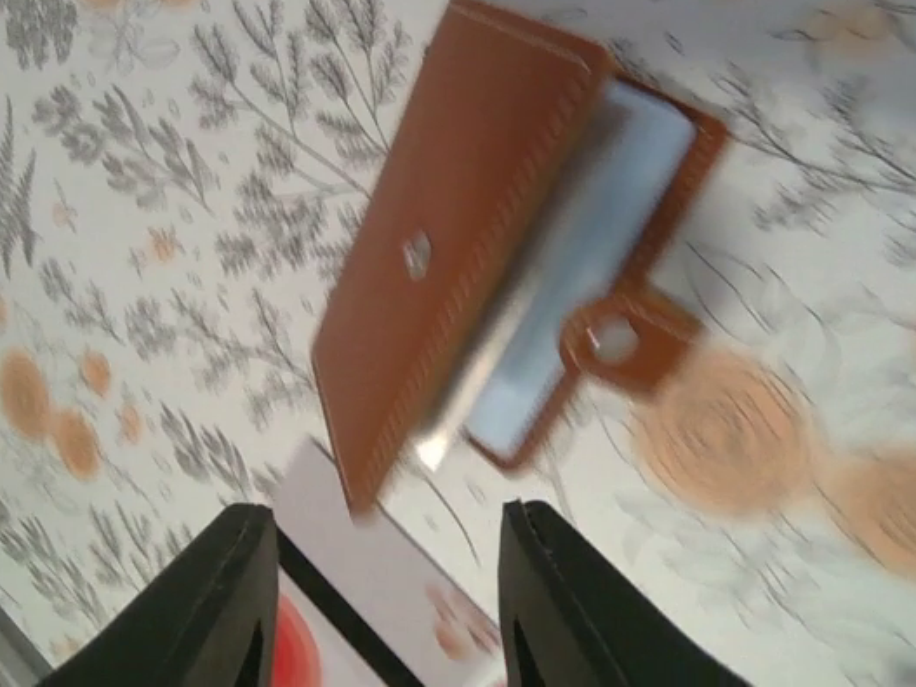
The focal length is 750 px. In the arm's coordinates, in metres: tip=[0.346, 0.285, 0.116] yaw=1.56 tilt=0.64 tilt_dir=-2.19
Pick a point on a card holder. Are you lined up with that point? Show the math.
Card holder: pixel (489, 265)
Spot straight below the gripper: (630, 376)
Offset right in the picture ≈ -0.009 m
Offset up in the picture ≈ 0.032 m
Picture right, in the arm's axes = (cos(yaw), sin(yaw)) = (cos(1.56), sin(1.56)) = (0.011, 1.000)
Picture up, in the arm's axes = (-sin(yaw), cos(yaw)) = (-1.000, 0.011)
Move = offset right * picture right + offset up * picture up = -0.009 * (0.011, 1.000) + 0.032 * (-1.000, 0.011) = (-0.032, -0.009) m
Goal = tip + move = (0.346, 0.285) + (-0.032, -0.009) = (0.314, 0.276) m
Distance to move = sqrt((-0.032)^2 + (-0.009)^2) = 0.033 m
Lined up (within 0.02 m)? 0.033 >= 0.02, so no
